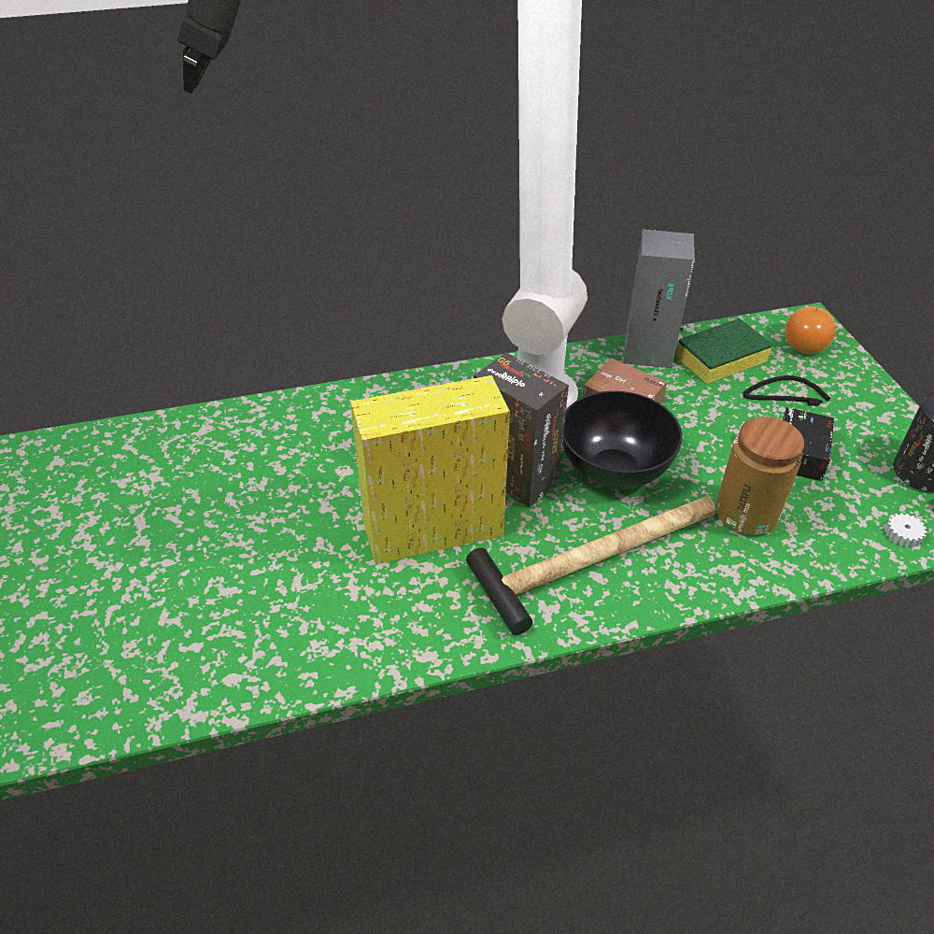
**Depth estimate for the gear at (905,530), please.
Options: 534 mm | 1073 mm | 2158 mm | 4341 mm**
1073 mm

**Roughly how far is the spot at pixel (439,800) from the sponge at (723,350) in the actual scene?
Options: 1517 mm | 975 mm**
975 mm

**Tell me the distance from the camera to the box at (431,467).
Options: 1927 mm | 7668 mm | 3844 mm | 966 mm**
966 mm

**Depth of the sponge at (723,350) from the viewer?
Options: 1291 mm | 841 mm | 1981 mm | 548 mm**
1291 mm

